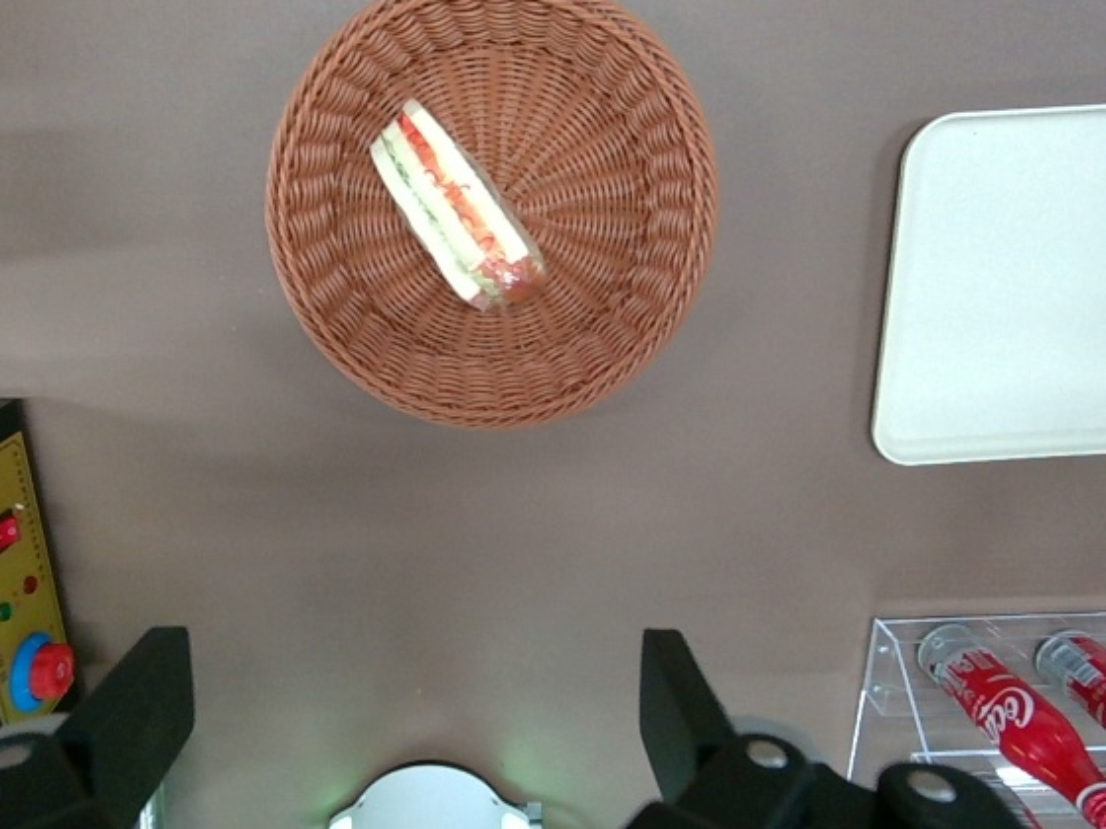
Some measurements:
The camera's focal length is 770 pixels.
[request] gripper aperture needed for the sandwich?
[reply] ~5.3 cm
[request] For the basket and the sandwich, which is farther from the camera?
[reply] the basket
